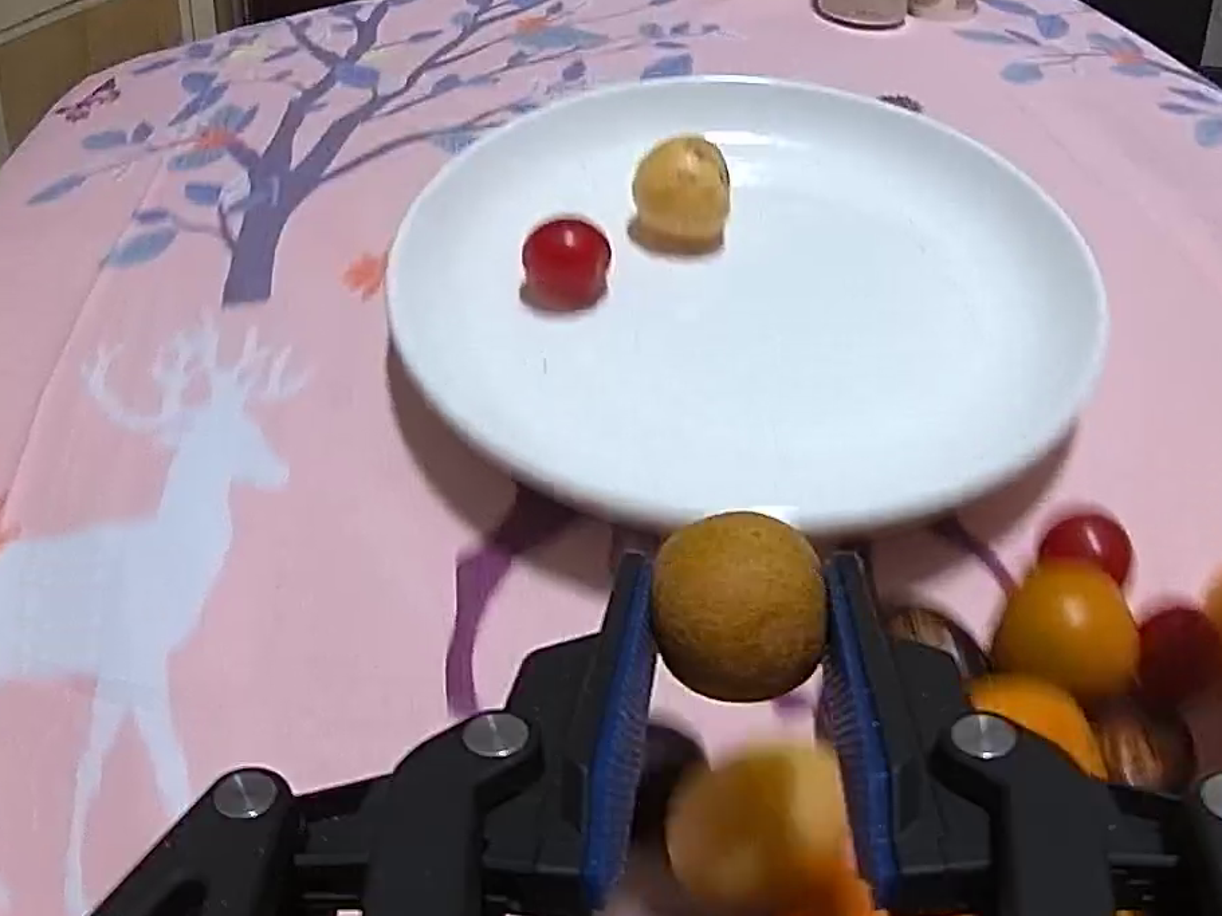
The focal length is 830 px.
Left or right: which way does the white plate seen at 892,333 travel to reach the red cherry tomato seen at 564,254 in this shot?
left
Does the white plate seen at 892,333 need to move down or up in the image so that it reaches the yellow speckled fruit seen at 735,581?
down
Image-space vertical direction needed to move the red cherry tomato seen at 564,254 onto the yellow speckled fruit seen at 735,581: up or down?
down
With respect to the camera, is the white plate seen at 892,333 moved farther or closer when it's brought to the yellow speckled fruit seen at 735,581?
closer
